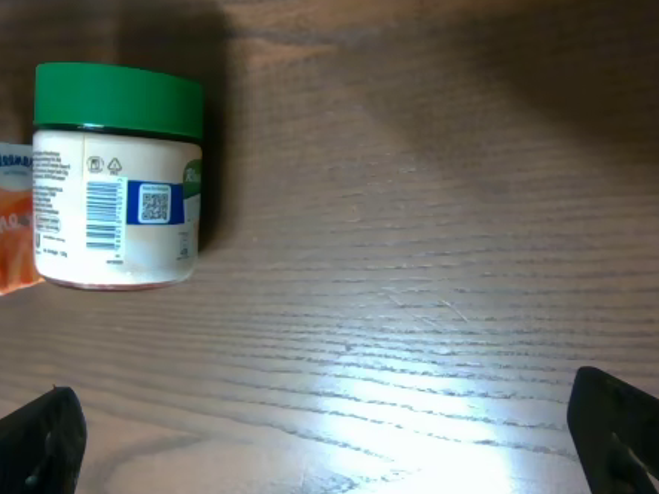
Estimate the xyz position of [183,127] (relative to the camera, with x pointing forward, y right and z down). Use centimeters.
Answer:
(19.1, -5.8, -4.8)

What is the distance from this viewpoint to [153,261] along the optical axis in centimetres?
18.3

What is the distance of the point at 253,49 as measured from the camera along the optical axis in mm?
214

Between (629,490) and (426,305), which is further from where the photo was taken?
(426,305)

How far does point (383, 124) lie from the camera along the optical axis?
0.200 m

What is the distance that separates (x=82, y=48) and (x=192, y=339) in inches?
6.37

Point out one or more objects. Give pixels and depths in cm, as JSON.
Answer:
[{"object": "barcode", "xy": [103, 203], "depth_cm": 17.4}]

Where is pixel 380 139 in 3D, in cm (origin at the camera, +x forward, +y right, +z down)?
(20.1, 2.1, -4.5)

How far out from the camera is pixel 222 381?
24.1 centimetres

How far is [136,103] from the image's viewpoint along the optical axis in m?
0.175

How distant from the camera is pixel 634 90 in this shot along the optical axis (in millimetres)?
170

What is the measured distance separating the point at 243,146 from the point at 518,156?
0.118 m

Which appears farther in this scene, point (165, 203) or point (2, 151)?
point (2, 151)

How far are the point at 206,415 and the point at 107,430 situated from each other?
0.070 metres

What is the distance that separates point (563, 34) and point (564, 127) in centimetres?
3.3

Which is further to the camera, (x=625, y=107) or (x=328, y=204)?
(x=328, y=204)

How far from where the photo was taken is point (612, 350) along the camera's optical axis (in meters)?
0.182

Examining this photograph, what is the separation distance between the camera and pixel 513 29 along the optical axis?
7.09 inches
